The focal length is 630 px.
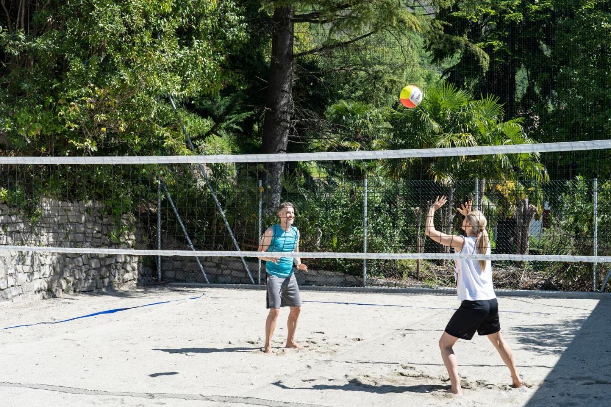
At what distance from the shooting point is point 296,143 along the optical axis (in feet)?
57.8

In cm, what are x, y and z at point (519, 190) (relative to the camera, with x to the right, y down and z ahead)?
(425, -27, 1247)

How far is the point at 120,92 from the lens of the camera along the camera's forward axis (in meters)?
10.7

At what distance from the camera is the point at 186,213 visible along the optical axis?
12.4m

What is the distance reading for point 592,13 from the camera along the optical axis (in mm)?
17234

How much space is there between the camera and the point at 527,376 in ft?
18.8

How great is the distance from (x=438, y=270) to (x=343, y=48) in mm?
6334

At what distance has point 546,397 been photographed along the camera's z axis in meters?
5.09

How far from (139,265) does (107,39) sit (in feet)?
16.6

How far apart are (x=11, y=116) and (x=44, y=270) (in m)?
2.71

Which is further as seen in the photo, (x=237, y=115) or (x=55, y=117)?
(x=237, y=115)

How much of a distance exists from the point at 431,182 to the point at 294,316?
664 cm

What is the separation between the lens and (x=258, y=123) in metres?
18.3

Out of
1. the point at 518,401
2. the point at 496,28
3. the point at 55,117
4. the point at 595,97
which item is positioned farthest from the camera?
the point at 496,28

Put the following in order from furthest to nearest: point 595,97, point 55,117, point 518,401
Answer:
point 595,97 → point 55,117 → point 518,401

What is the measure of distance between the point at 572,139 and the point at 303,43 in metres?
8.46

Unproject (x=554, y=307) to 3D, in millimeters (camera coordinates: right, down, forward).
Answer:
(4085, 1705, 10289)

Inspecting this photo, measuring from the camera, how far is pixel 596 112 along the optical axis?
17.5 meters

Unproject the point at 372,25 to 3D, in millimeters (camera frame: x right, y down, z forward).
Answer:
(1426, -3795, 13352)

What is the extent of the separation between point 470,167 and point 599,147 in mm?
8075

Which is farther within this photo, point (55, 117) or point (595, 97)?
point (595, 97)

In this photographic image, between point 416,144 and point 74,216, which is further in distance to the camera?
point 416,144

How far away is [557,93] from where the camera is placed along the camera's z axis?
1948cm
